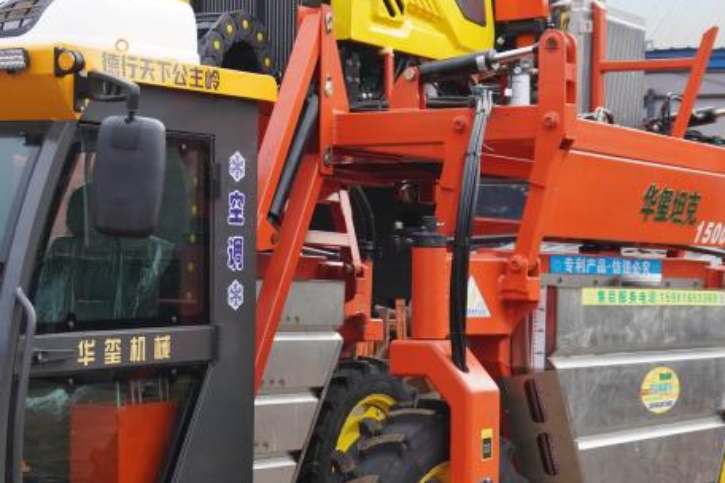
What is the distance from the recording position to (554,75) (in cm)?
599

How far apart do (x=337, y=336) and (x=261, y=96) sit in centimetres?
114

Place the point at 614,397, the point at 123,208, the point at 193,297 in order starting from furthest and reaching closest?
the point at 614,397, the point at 193,297, the point at 123,208

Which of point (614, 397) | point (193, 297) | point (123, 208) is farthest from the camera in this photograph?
point (614, 397)

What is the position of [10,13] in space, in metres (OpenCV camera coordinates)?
(-1.08, -0.70, 5.11)

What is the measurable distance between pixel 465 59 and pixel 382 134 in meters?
0.45

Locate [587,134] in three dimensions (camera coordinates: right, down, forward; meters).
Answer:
(0.85, -0.40, 6.24)

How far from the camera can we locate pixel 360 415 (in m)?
6.47

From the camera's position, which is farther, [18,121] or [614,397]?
[614,397]

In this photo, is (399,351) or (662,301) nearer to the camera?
(399,351)

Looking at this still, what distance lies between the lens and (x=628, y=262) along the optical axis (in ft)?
22.5

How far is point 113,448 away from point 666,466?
105 inches

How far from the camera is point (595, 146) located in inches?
249

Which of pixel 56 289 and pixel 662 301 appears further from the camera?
pixel 662 301

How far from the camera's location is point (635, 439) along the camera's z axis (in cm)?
657

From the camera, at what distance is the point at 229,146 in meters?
5.50

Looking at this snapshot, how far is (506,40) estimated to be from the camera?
7743mm

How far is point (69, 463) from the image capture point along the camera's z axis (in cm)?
496

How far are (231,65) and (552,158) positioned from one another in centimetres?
128

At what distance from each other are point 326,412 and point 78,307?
1604mm

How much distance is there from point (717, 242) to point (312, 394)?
7.85 ft

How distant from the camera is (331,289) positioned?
630 centimetres

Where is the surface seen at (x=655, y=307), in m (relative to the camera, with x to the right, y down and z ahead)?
(1.21, 0.27, 6.81)
